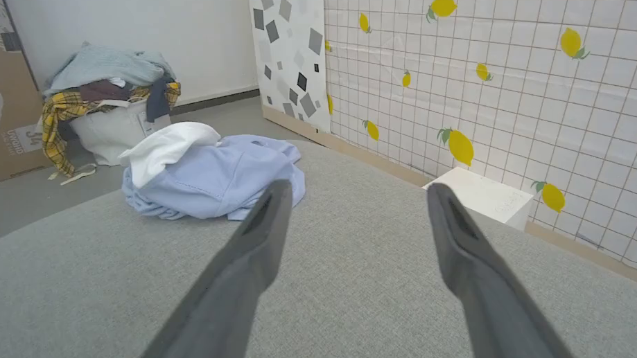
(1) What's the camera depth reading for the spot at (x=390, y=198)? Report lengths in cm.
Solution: The camera's distance to the spot at (x=390, y=198) comes out to 43.9 cm.
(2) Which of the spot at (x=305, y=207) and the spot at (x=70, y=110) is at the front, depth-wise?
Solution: Comparing the spot at (x=305, y=207) with the spot at (x=70, y=110), the nearer to the camera is the spot at (x=305, y=207).
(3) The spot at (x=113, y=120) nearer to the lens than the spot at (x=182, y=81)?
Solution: Yes
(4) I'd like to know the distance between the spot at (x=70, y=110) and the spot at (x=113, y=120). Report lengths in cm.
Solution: Going straight from the spot at (x=70, y=110) to the spot at (x=113, y=120) covers 13.7 cm.
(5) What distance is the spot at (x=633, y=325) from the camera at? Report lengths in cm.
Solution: From the lens, the spot at (x=633, y=325) is about 25.5 cm away.
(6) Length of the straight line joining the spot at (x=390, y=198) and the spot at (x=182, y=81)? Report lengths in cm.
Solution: Measured in 3D, the distance from the spot at (x=390, y=198) to the spot at (x=182, y=81) is 175.2 cm.
